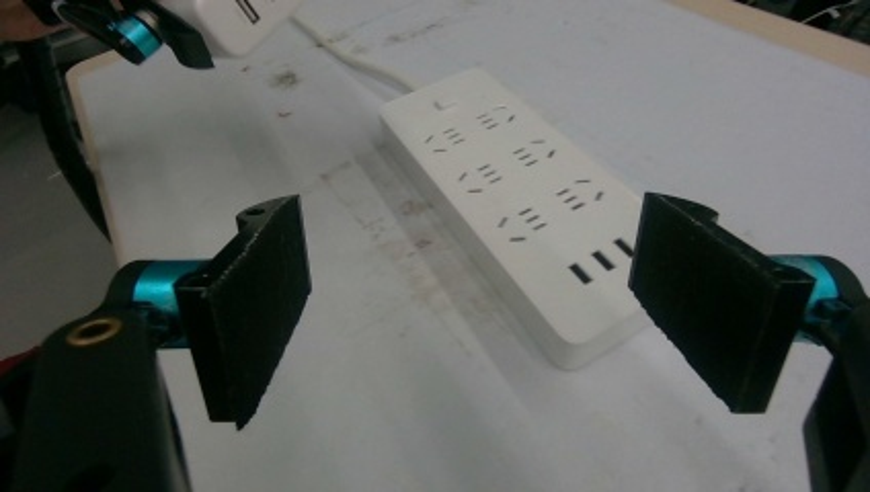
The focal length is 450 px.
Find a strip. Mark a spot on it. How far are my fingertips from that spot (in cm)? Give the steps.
Where the fingertips would meet: at (469, 271), depth ≈ 11.2 cm
Strip: at (524, 199), depth ≈ 24.6 cm
Ahead = object depth - fingertip depth = 24.6 - 11.2 = 13.4 cm
Right of the fingertips ≈ 4.1 cm
Down from the fingertips ≈ -3.2 cm
Distance = √(ahead² + right² + down²) = √(13.4² + 4.1² + (-3.2)²) = 14.4 cm
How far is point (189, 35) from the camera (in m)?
0.190
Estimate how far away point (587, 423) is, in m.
0.200
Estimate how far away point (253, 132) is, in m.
0.363
